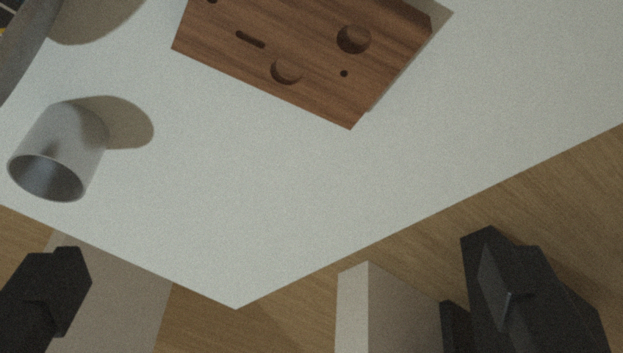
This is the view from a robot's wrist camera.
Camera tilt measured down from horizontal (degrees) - 41 deg
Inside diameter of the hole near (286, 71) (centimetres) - 1.7cm
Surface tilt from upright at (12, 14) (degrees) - 30 deg
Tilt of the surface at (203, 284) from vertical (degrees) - 90 deg
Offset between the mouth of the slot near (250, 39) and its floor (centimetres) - 0.3cm
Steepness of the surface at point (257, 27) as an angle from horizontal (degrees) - 0 deg
